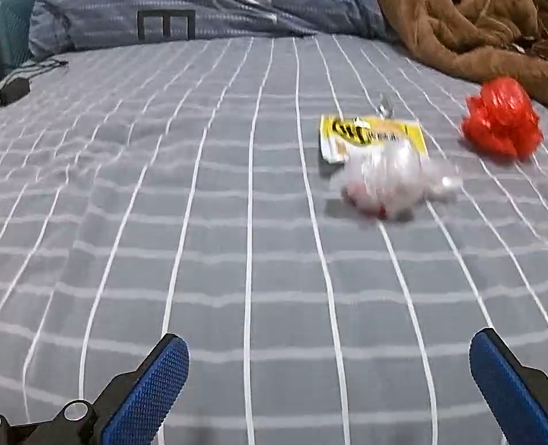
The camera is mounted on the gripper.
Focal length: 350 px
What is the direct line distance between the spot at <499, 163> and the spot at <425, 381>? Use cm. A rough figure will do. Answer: roughly 28 cm
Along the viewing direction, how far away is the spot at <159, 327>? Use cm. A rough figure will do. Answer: roughly 19 cm
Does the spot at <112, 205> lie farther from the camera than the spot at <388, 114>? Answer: no
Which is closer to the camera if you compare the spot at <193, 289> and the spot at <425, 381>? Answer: the spot at <425, 381>
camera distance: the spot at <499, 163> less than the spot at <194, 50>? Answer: yes
